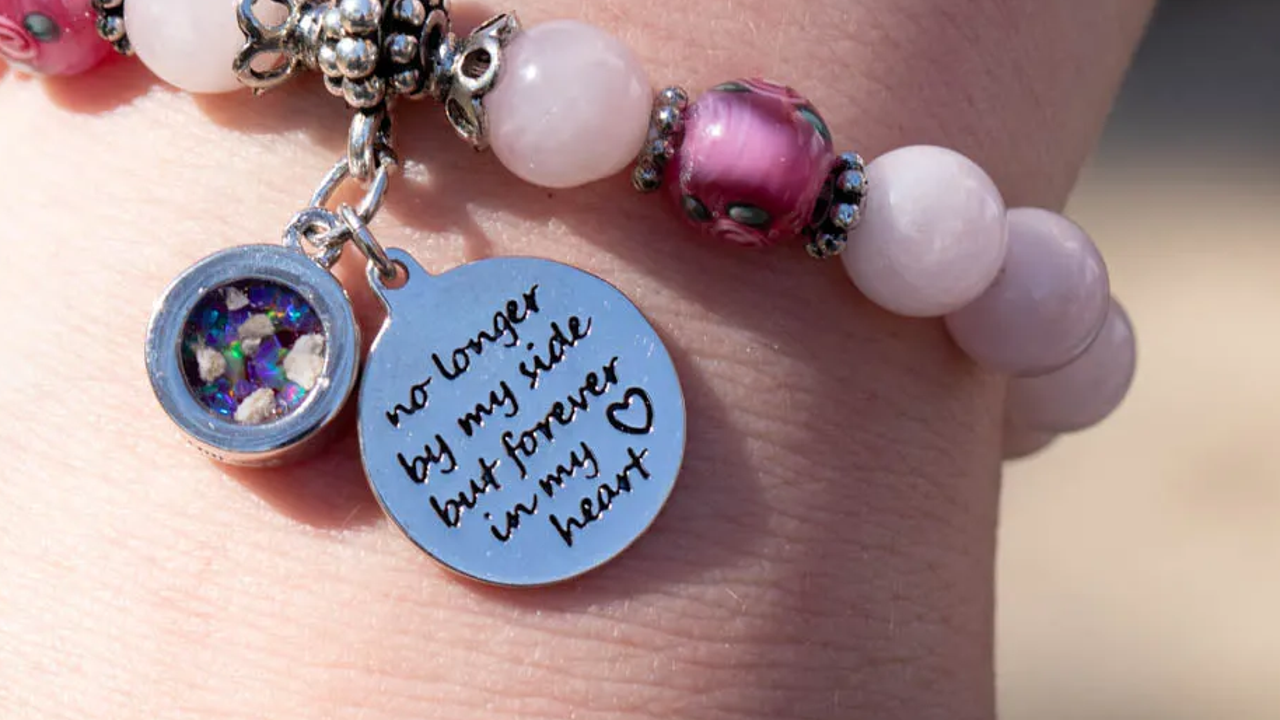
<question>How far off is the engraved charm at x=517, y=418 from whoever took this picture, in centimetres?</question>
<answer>13.4 cm</answer>
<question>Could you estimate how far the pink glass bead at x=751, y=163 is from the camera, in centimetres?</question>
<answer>12.9 cm</answer>
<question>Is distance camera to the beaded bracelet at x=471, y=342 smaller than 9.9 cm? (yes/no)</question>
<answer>no</answer>
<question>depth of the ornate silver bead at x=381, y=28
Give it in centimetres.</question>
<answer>12.9 cm</answer>
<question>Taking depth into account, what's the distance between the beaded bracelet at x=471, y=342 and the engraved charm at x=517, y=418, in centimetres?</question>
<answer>0.6 cm</answer>
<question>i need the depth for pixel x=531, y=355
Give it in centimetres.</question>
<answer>13.2 cm</answer>
